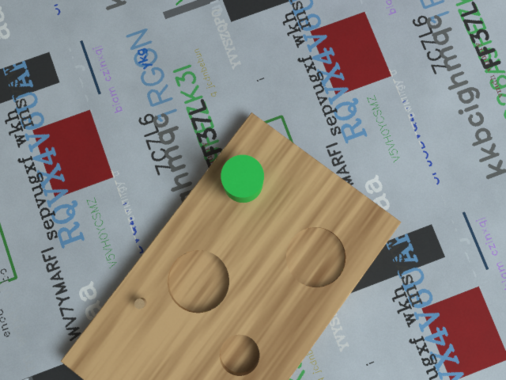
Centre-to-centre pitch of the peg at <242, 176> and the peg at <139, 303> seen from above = 0.093 meters
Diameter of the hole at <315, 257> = 0.036 meters
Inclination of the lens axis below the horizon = 83°
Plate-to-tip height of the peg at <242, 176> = 0.029 meters
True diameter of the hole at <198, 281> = 0.037 meters
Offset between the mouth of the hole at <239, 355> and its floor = 0.009 meters
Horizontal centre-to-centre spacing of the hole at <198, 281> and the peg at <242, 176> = 0.064 meters
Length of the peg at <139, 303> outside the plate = 0.007 meters
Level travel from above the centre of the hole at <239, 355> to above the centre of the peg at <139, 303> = 0.065 meters
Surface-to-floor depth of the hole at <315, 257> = 0.004 meters
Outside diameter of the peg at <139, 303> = 0.006 meters
